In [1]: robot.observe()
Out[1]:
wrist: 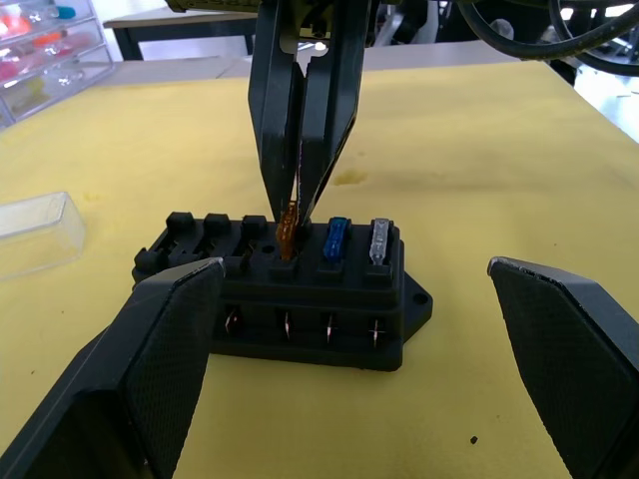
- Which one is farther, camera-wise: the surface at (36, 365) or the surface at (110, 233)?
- The surface at (110, 233)
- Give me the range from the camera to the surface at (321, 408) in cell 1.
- 11.8 centimetres
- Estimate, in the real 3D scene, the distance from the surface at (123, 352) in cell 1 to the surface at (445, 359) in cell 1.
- 10.1 centimetres
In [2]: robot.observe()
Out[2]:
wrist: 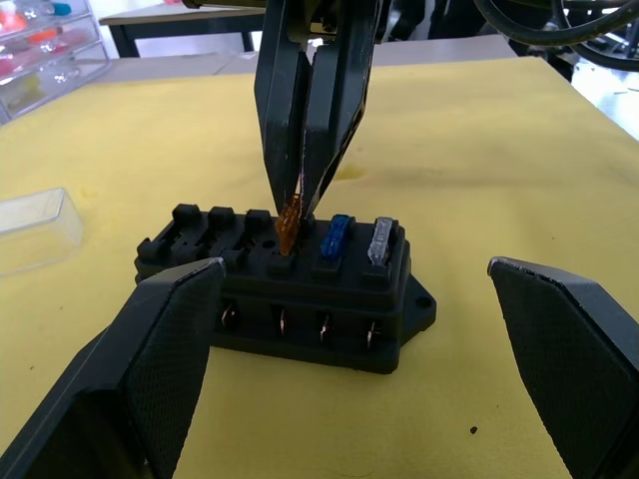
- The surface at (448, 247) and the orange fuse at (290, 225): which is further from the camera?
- The surface at (448, 247)
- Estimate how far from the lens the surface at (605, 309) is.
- 6.7 centimetres
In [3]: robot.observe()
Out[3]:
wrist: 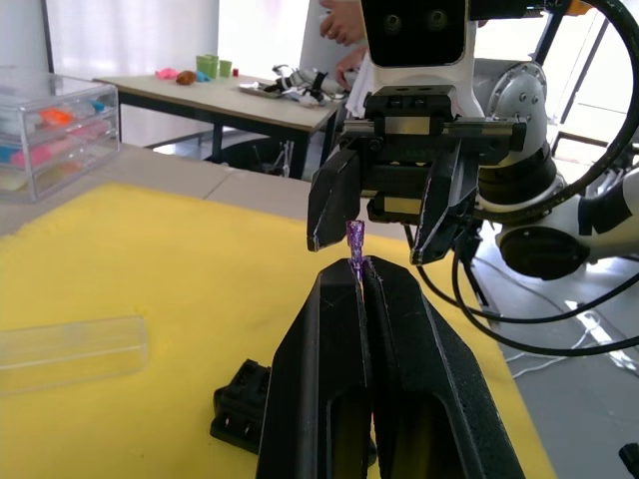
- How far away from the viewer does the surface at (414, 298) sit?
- 7.4 centimetres
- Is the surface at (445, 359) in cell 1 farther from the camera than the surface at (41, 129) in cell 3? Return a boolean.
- False
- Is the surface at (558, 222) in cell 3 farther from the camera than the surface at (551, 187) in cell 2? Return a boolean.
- True
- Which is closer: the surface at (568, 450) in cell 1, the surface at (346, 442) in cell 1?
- The surface at (568, 450) in cell 1
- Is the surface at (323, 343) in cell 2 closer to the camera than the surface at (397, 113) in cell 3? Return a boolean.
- True
